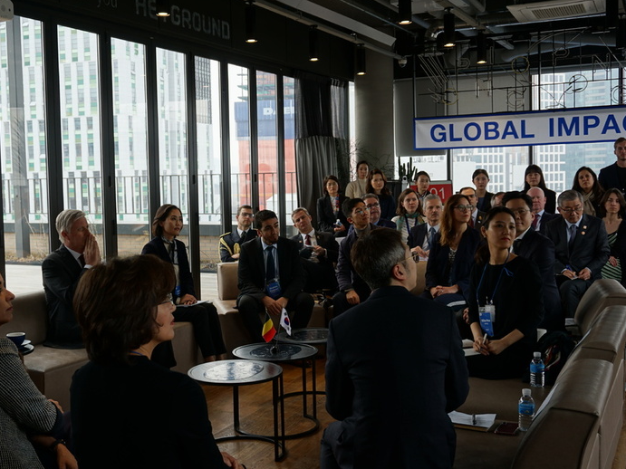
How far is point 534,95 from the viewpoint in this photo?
41.1 ft

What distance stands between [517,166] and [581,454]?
35.8 feet

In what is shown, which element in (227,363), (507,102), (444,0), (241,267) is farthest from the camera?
(507,102)

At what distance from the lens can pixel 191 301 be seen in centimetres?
601

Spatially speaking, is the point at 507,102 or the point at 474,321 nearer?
the point at 474,321

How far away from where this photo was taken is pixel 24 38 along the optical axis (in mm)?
6114

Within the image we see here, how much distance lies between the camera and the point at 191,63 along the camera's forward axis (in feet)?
27.1

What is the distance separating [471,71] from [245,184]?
5367 mm

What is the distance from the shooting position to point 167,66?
7.93m

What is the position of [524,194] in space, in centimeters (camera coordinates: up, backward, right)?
(33, -599, 171)

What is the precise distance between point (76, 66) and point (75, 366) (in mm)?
3254

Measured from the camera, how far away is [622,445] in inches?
167

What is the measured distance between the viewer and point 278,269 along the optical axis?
622 cm

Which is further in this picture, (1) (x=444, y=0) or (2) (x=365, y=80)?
(2) (x=365, y=80)

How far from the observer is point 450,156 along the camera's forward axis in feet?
43.2

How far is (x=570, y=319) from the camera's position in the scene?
5.63m

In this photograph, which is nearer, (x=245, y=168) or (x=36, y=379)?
(x=36, y=379)

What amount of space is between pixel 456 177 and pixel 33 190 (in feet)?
28.3

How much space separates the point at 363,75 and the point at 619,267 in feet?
21.1

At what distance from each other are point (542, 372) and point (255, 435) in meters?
1.70

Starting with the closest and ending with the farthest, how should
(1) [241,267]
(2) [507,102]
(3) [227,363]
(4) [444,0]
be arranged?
(3) [227,363] < (1) [241,267] < (4) [444,0] < (2) [507,102]

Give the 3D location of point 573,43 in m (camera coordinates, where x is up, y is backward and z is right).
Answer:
(2.98, -11.57, 4.05)

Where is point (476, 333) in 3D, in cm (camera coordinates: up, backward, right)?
(-58, -431, 95)
